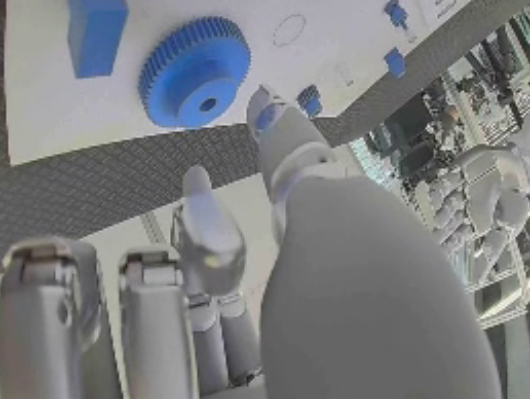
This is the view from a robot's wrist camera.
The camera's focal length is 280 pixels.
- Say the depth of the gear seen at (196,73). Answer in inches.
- The camera is 4.6 inches from the gear seen at (196,73).
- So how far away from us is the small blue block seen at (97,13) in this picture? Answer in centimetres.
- Estimated at 5.5 centimetres.
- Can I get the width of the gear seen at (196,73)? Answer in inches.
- The gear seen at (196,73): about 2.2 inches.
